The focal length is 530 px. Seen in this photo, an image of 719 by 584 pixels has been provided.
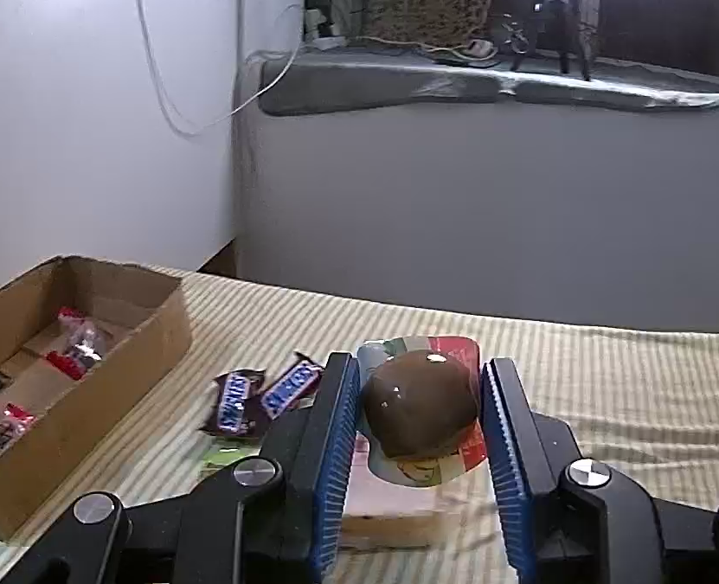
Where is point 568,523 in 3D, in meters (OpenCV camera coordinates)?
(0.031, 0.036, 0.072)

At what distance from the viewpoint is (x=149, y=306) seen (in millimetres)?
449

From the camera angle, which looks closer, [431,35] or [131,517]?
[131,517]

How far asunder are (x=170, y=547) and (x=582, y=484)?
0.06 meters

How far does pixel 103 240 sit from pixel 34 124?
0.19 meters

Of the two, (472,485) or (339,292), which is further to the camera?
(339,292)

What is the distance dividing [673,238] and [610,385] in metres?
0.55

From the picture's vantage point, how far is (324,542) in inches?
2.83

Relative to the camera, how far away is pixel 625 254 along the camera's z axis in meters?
0.84

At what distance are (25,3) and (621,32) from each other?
4.841 ft

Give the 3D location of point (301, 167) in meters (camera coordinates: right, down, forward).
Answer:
(-0.104, -0.217, 0.918)

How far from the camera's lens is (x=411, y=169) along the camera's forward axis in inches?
34.18

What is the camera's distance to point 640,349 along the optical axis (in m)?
0.43

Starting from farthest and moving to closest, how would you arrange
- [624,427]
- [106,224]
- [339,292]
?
[339,292] > [106,224] > [624,427]

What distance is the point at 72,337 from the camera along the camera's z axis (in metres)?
0.38

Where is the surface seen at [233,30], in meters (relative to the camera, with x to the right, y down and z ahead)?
(-0.227, -0.441, 0.822)

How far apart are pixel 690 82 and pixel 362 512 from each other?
1413 millimetres

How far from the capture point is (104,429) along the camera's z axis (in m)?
0.34

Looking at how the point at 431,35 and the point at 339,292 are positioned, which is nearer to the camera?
the point at 339,292

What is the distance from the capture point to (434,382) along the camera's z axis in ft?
0.35

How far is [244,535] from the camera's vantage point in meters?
0.07

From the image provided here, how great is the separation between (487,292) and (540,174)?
0.23 metres

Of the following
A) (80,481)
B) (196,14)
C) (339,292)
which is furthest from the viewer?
(339,292)
